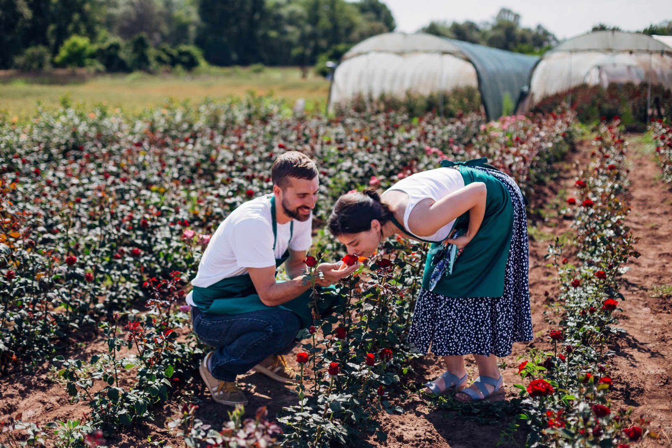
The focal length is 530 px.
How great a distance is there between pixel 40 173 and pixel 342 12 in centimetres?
5527

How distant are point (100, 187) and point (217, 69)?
34.8 m

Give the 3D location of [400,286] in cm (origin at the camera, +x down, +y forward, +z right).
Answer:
(29, 252, 30)

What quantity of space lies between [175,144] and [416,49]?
7.21 metres

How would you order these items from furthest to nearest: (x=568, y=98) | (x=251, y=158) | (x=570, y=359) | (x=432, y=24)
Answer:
(x=432, y=24) → (x=568, y=98) → (x=251, y=158) → (x=570, y=359)

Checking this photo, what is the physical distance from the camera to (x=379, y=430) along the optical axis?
2051 mm

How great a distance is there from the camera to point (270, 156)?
17.5 feet

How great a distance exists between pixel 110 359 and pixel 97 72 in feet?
105

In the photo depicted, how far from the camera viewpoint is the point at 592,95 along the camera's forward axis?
1052 centimetres

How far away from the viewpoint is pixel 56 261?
3.29 metres

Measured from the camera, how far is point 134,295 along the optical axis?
3.49m

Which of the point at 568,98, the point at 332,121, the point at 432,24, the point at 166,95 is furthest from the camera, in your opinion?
the point at 432,24

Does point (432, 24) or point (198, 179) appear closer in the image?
point (198, 179)

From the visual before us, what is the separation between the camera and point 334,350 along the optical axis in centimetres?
245

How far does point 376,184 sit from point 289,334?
97 centimetres

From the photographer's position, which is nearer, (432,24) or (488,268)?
(488,268)

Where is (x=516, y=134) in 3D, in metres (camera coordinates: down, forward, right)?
(-1.04, 6.22, 2.10)

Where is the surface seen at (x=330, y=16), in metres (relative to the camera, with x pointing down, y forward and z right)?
(-21.57, 55.47, -0.59)

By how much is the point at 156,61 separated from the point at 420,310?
3824cm

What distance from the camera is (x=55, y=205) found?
4020mm

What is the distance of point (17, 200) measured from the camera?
4258 millimetres

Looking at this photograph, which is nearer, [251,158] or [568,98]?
[251,158]

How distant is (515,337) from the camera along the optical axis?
251 centimetres
